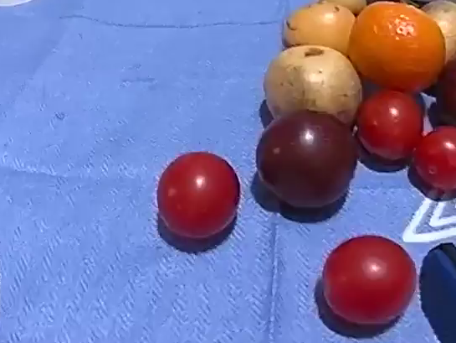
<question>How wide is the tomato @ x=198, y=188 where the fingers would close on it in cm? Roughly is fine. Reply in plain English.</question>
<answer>Maybe 3 cm.</answer>
